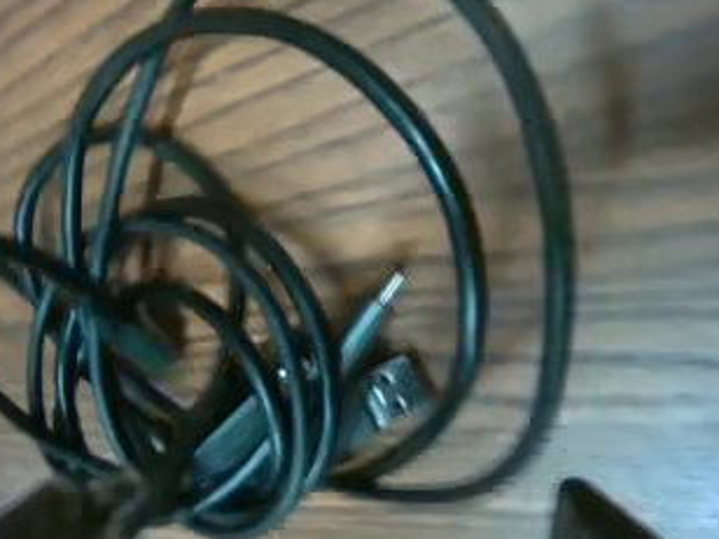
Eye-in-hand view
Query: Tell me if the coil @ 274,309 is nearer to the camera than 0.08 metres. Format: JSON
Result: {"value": false}
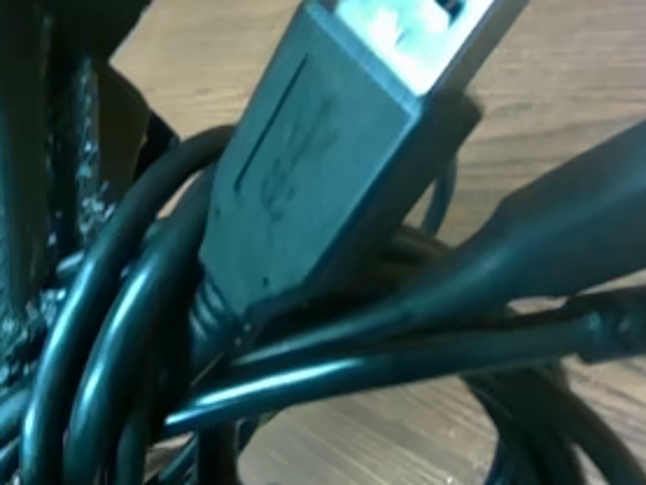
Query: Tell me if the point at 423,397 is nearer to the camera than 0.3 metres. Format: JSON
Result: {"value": false}
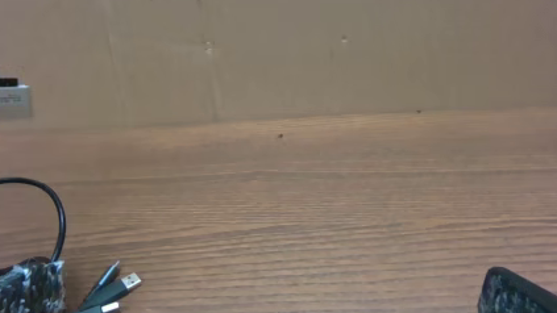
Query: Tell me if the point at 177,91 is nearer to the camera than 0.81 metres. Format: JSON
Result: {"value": true}
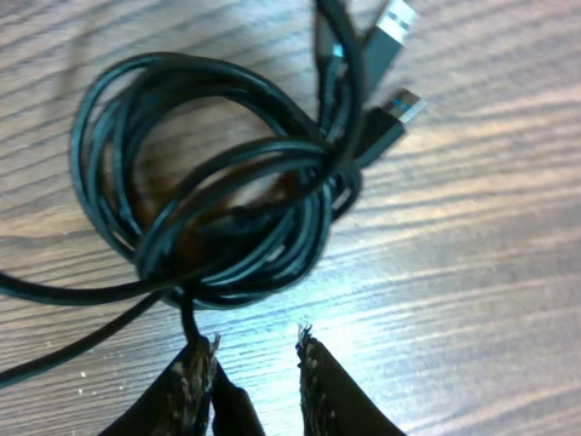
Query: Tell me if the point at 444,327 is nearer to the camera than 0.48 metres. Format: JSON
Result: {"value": true}
